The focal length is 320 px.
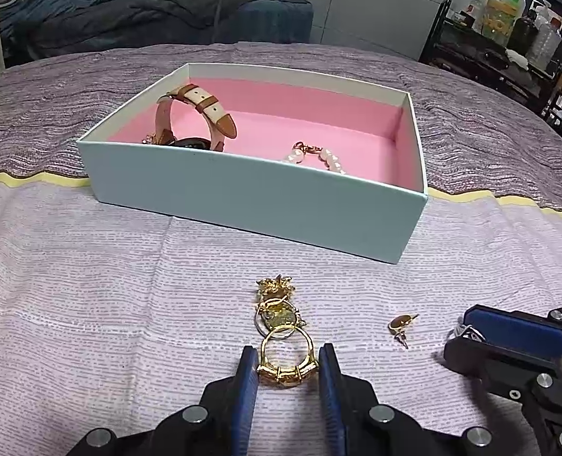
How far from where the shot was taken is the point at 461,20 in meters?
0.626

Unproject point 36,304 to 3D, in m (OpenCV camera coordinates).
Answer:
(-0.131, 0.035, 0.133)

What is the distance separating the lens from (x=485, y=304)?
0.505 feet

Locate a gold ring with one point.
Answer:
(289, 368)

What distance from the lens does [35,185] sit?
200 mm

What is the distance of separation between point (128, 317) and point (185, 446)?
0.302 ft

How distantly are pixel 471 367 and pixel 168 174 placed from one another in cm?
17.9

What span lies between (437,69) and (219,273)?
565 millimetres

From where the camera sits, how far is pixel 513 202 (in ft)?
0.734

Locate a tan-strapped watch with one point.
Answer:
(196, 109)

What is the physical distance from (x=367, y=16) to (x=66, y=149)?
1.400m

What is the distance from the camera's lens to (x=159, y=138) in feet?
0.746

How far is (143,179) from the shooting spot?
17.5 centimetres

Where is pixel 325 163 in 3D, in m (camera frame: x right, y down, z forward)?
(0.033, -0.049, 0.238)

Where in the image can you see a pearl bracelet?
(325, 156)

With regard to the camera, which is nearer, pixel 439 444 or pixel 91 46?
pixel 439 444

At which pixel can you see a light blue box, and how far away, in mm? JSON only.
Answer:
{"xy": [259, 204], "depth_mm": 167}

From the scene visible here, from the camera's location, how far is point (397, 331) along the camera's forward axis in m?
0.140

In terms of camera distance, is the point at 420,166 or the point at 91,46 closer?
the point at 420,166

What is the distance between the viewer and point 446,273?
168 mm

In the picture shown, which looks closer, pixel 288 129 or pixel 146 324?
pixel 146 324
